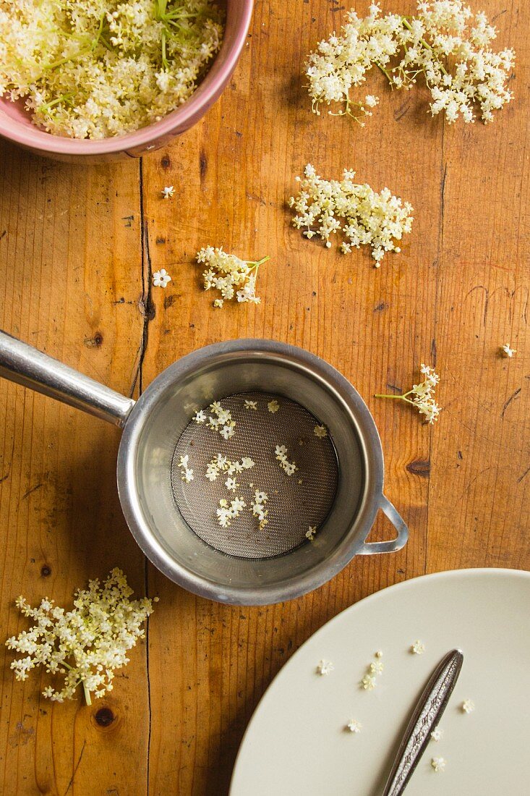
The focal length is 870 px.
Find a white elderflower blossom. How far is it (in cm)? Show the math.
Location: (82, 637)
Edge pixels: (16, 678), (155, 598)
Apparent size = √((155 - 16)² + (678 - 598)²) = 160 px
Physical size ≈ 7.4 cm
Distance = focal length × physical size / apparent size = 870 × 7.4 / 160 = 40.2 cm
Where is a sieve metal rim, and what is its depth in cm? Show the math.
Location: (365, 446)
Edge pixels: (126, 422), (405, 527)
Apparent size = √((405 - 126)² + (527 - 422)²) = 298 px
Physical size ≈ 12.5 cm
Distance = focal length × physical size / apparent size = 870 × 12.5 / 298 = 36.5 cm
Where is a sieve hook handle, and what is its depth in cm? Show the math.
Location: (396, 525)
Edge pixels: (380, 551), (395, 508)
Apparent size = √((395 - 380)² + (551 - 508)²) = 46 px
Physical size ≈ 2.0 cm
Distance = focal length × physical size / apparent size = 870 × 2.0 / 46 = 37.8 cm
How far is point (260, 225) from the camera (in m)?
0.41
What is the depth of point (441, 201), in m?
0.42
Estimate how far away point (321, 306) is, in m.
0.41
